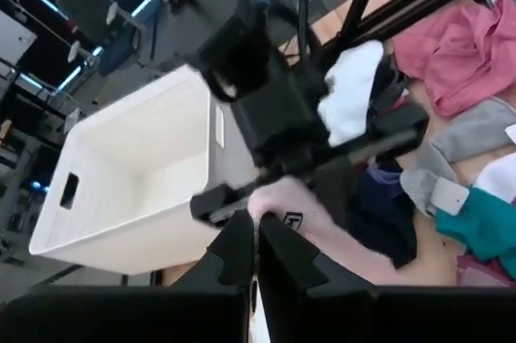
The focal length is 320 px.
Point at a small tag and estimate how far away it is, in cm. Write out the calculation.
Pixel: (450, 194)
Endpoints: (442, 209), (455, 183)
Apparent size = √((455 − 442)² + (209 − 183)²) = 29 px
True size ≈ 3.5 cm
Distance from the camera = focal length × true size / apparent size = 320 × 3.5 / 29 = 38.6 cm
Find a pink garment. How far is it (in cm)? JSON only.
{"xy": [463, 50], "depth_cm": 45.5}
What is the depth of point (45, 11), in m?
3.820
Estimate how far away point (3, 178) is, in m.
3.048
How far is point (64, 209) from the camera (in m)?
0.594
